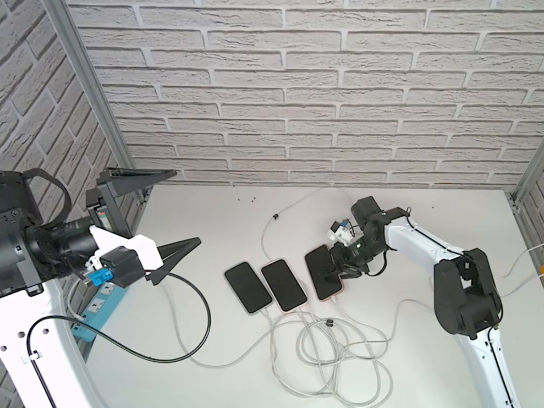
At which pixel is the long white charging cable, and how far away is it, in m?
(348, 362), 0.888 m
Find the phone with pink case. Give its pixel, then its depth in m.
(280, 280), 1.018 m
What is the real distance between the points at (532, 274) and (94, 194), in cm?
103.6
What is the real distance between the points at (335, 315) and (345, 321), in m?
0.030
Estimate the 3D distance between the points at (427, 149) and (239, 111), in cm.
53.5
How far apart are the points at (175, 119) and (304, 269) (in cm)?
52.7
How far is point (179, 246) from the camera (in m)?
0.512
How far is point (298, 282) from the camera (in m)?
1.007
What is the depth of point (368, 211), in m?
0.910
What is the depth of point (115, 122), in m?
1.064
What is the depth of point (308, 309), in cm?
96.9
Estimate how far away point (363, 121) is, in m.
1.066
